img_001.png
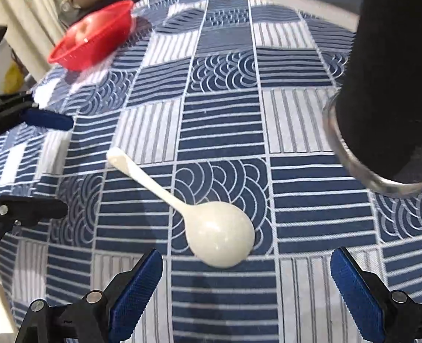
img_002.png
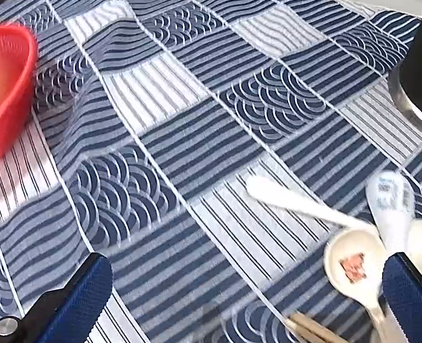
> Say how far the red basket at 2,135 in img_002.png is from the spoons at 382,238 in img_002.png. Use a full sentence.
A string stretched from the red basket at 2,135 in img_002.png to the spoons at 382,238 in img_002.png would measure 29.0 cm.
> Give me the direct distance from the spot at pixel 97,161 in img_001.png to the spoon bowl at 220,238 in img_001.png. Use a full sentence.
A string stretched from the spot at pixel 97,161 in img_001.png to the spoon bowl at 220,238 in img_001.png would measure 15.1 cm.
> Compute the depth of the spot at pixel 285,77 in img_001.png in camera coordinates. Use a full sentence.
In camera coordinates, the spot at pixel 285,77 in img_001.png has a depth of 20.4 cm.
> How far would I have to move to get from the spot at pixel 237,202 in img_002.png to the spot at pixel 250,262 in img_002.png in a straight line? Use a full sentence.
The vector from the spot at pixel 237,202 in img_002.png to the spot at pixel 250,262 in img_002.png has a length of 4.3 cm.
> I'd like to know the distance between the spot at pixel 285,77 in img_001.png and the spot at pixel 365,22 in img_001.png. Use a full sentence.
The straight-line distance between the spot at pixel 285,77 in img_001.png and the spot at pixel 365,22 in img_001.png is 12.2 cm.
